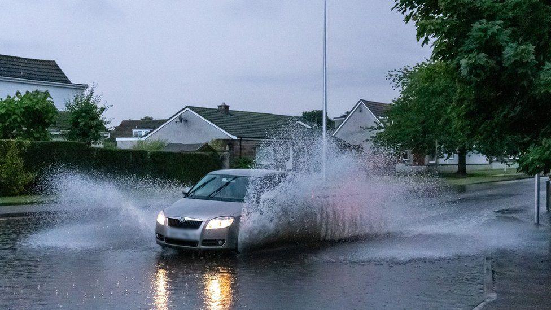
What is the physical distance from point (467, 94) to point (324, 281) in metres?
4.00

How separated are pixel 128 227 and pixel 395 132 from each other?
1296 inches

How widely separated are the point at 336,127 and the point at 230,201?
215ft

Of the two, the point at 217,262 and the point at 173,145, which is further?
the point at 173,145

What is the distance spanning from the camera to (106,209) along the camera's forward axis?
68.4ft

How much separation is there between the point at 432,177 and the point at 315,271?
43978 mm

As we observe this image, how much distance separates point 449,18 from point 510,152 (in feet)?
15.5

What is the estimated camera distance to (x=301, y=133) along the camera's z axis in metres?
56.1

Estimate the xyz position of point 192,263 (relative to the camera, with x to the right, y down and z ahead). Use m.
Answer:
(-1.33, 1.75, 10.55)

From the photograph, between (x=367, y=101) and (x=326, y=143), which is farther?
(x=367, y=101)

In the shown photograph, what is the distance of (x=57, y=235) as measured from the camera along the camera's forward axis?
14.0 m

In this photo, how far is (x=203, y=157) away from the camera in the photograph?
1312 inches

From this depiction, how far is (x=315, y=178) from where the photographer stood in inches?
557

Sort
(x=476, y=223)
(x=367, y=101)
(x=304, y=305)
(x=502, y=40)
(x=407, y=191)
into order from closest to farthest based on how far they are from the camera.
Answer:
1. (x=304, y=305)
2. (x=502, y=40)
3. (x=476, y=223)
4. (x=407, y=191)
5. (x=367, y=101)

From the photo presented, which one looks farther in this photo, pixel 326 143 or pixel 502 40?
pixel 326 143

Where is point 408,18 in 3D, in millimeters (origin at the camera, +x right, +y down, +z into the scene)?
(2488, -2557, 12250)

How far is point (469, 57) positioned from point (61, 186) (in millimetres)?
22632

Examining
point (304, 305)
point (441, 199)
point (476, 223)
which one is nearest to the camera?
point (304, 305)

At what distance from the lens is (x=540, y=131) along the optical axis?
10672 millimetres

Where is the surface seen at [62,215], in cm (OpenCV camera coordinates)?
(-598, 171, 1838)

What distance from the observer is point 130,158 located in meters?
28.9

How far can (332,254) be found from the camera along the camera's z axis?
466 inches

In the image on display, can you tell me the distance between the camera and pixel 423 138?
45.1 metres
